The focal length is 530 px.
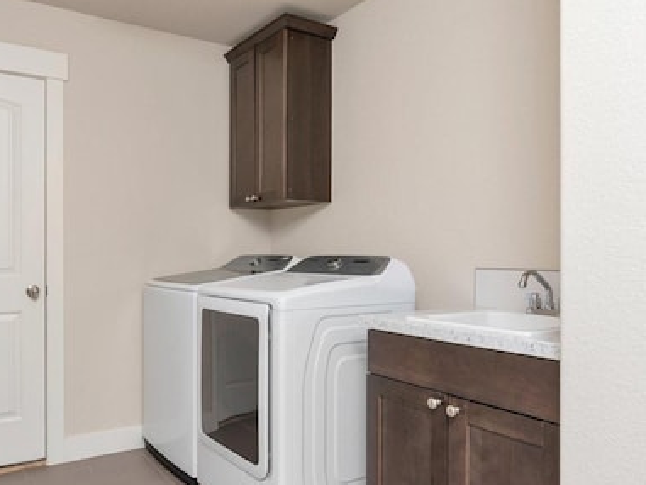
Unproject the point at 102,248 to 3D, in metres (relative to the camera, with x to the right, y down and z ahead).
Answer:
(-1.24, 0.03, 2.81)

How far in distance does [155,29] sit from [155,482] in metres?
2.49

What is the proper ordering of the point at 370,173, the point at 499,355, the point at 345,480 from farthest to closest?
1. the point at 370,173
2. the point at 345,480
3. the point at 499,355

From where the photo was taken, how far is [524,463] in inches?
55.1

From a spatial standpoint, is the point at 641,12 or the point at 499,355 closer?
the point at 641,12

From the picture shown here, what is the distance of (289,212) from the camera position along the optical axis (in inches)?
131

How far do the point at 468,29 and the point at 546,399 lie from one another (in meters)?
1.61

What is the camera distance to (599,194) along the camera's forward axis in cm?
129

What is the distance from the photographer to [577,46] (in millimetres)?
1349

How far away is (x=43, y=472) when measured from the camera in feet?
8.07

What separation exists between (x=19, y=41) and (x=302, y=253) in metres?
1.89

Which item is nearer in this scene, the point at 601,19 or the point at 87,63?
the point at 601,19

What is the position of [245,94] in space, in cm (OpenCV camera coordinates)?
(-48, -87, 316)

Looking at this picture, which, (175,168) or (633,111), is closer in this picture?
(633,111)

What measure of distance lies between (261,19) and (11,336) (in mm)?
2166

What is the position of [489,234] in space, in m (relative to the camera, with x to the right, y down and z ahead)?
(0.65, -0.02, 2.24)

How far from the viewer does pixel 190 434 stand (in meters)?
2.36

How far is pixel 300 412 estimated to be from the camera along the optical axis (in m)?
1.89

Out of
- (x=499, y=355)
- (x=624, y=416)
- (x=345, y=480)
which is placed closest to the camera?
(x=624, y=416)

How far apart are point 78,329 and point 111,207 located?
702mm

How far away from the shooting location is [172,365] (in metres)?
2.53

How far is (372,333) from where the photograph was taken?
6.19 feet

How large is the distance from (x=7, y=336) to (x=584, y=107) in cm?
261
